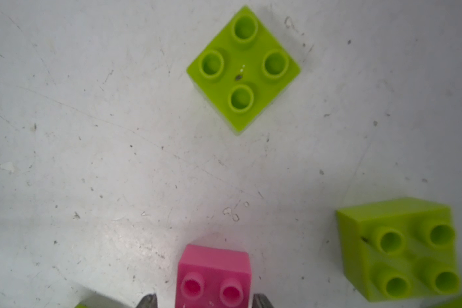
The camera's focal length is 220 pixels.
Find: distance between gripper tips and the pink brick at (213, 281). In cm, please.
1.4
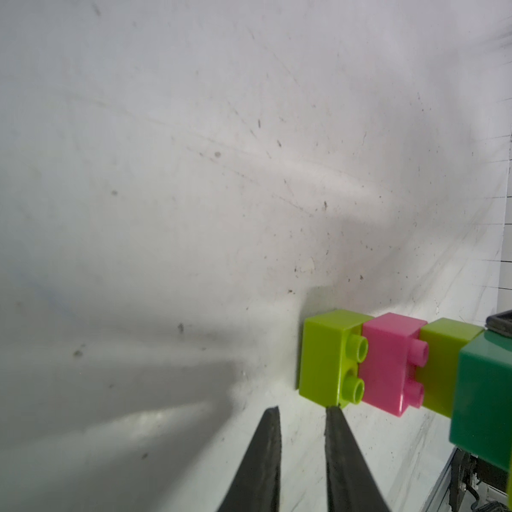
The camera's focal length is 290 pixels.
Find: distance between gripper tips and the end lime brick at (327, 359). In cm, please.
2.6
